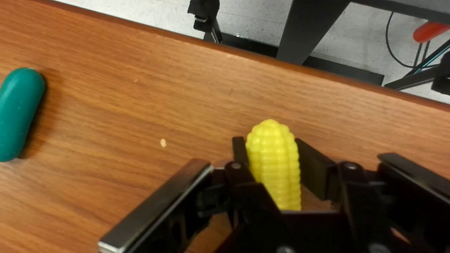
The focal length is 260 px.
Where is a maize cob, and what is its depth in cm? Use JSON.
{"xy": [276, 165], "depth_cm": 14.4}
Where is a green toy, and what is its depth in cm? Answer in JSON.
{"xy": [17, 112], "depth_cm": 18.9}
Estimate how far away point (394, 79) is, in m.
0.88
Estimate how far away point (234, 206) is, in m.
0.10
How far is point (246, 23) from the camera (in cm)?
92.2
